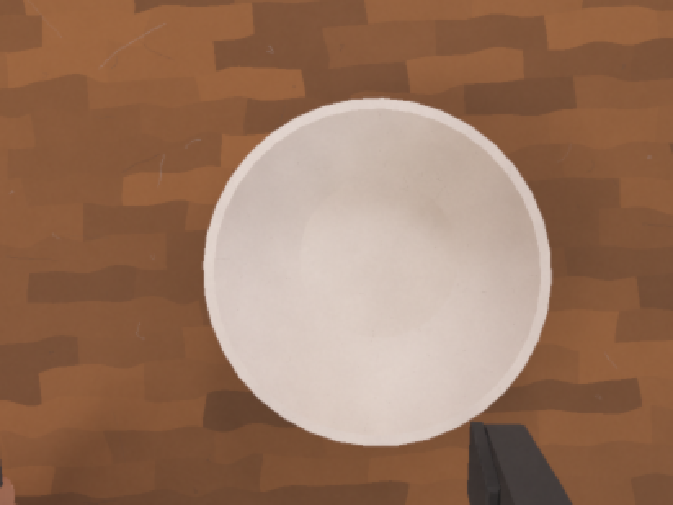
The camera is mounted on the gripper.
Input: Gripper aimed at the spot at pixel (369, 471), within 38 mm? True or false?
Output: false
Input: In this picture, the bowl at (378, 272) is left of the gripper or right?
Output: The answer is right.
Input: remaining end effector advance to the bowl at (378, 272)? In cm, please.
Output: 10.7 cm in the pointing direction.
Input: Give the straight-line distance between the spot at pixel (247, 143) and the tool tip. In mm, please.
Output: Approximately 127 mm.
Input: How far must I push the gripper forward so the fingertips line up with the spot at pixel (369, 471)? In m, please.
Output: Estimated 0.099 m.
